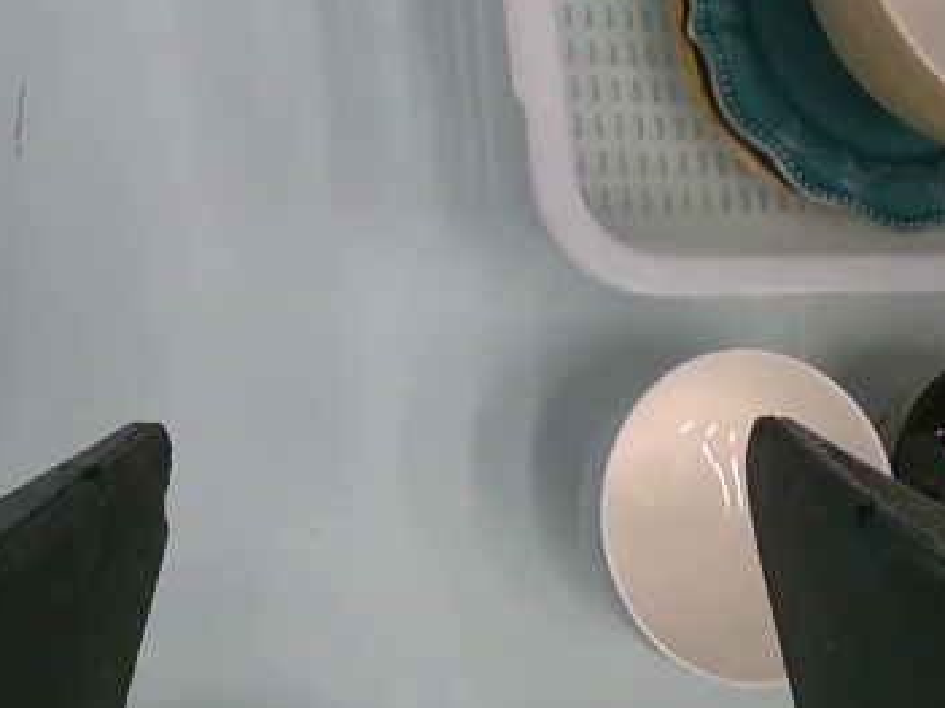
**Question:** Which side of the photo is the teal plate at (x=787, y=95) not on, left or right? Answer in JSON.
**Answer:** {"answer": "left"}

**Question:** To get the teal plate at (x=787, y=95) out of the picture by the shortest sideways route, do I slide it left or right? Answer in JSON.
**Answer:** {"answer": "right"}

